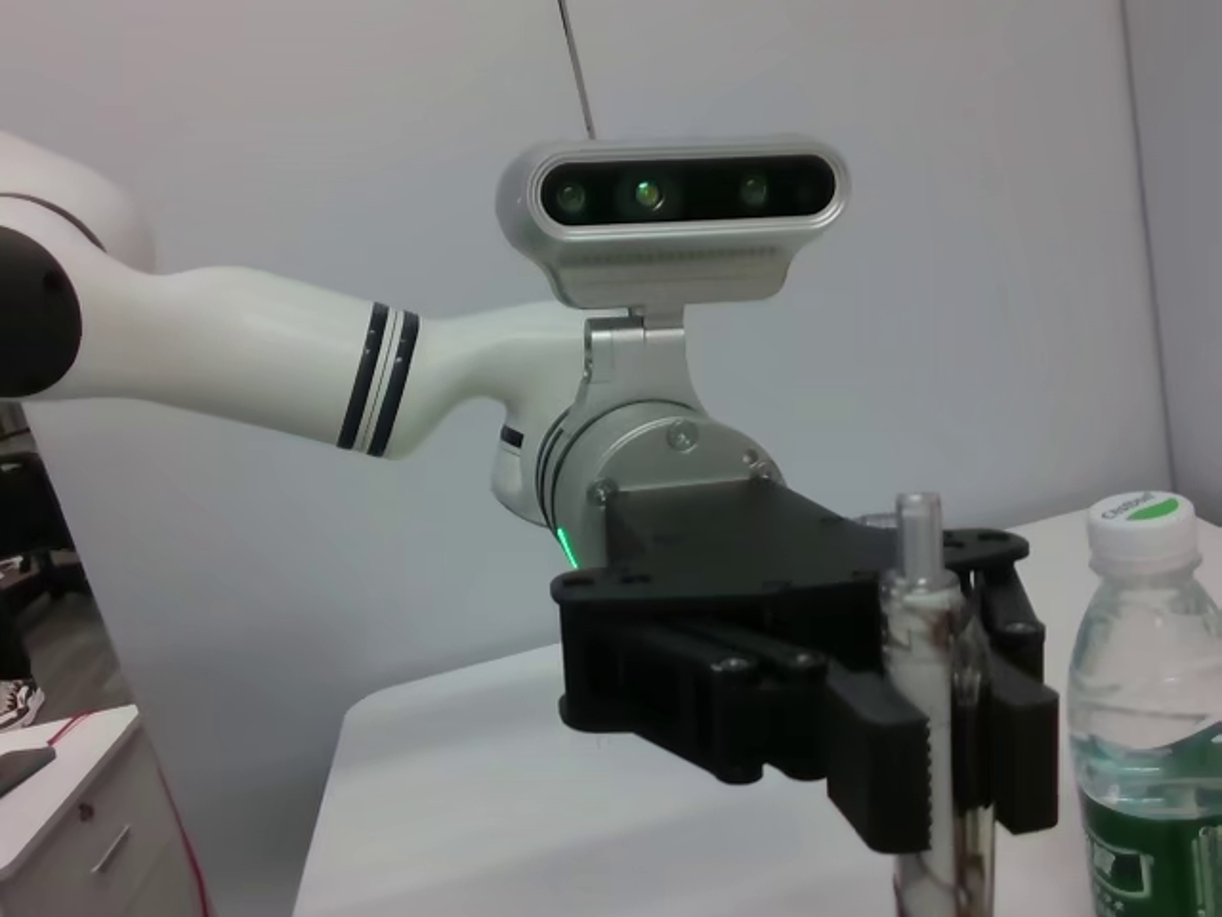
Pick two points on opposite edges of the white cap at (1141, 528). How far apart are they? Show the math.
Physical size ≈ 2.7 cm
Endpoints: (1138, 494), (1146, 574)
Size in pixels = √((1146 - 1138)² + (574 - 494)²) = 80 px
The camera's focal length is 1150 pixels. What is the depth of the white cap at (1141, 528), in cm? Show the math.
Distance = focal length × physical size / size in pixels = 1150 × 2.7 / 80 = 38.8 cm
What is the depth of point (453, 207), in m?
0.763
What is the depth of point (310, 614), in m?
0.815
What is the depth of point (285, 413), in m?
0.420
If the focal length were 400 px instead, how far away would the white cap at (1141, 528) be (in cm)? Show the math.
Distance = focal length × physical size / size in pixels = 400 × 2.7 / 80 = 13.5 cm
